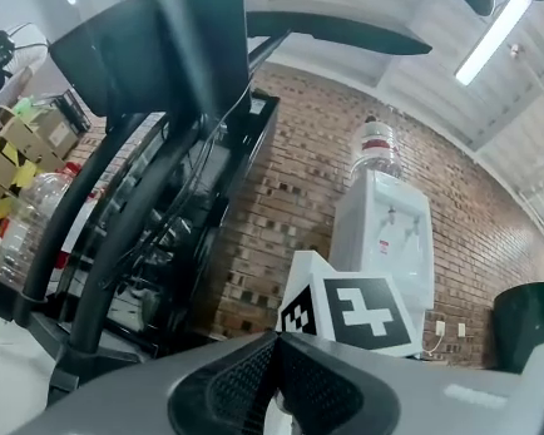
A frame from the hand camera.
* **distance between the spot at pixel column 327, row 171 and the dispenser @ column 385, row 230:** 0.639 m
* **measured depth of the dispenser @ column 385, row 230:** 0.568 m
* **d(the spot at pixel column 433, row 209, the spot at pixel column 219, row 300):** 1.515 m
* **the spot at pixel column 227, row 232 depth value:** 0.521 m
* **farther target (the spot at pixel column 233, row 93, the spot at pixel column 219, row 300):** The spot at pixel column 219, row 300
